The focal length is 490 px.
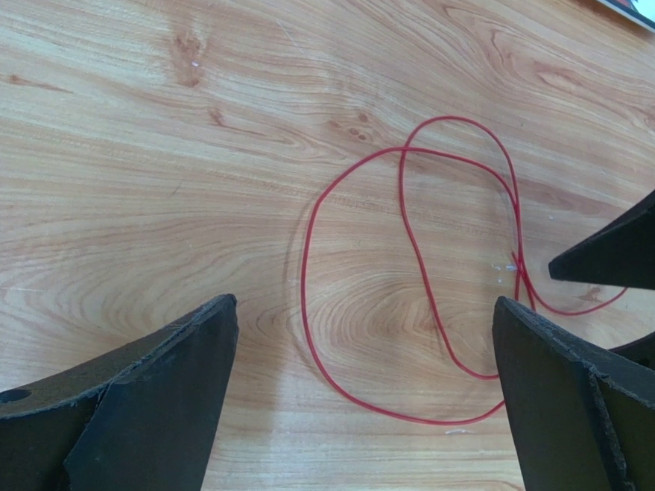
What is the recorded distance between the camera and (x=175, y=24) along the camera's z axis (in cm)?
22.8

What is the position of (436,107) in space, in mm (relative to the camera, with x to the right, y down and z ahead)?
(65, -82, 285)

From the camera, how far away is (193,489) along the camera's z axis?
115 millimetres

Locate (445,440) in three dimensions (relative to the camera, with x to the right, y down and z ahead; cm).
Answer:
(6.1, 10.0, 24.2)

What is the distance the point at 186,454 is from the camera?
110 mm

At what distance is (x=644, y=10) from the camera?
406mm

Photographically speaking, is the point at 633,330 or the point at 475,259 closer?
the point at 475,259

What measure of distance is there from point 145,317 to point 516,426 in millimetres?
144

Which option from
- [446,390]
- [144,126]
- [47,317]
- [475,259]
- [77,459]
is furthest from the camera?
[475,259]

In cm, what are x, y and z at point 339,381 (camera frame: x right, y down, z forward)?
(0.6, 6.4, 22.5)

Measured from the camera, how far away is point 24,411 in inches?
2.56

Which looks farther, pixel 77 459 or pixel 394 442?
pixel 394 442

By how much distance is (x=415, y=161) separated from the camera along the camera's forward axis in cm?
27.0

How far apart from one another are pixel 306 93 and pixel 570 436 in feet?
0.675

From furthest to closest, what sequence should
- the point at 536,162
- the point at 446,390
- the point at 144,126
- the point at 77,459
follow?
the point at 536,162 → the point at 446,390 → the point at 144,126 → the point at 77,459

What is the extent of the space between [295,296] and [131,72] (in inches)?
4.74

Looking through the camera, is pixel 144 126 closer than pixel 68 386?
No

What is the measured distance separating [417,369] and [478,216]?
9.9cm

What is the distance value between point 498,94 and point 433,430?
21.4cm

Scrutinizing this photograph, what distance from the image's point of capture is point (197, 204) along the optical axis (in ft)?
0.706

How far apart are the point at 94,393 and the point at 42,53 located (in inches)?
6.94

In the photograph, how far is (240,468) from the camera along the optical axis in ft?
0.656

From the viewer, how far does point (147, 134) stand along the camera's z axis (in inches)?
8.37
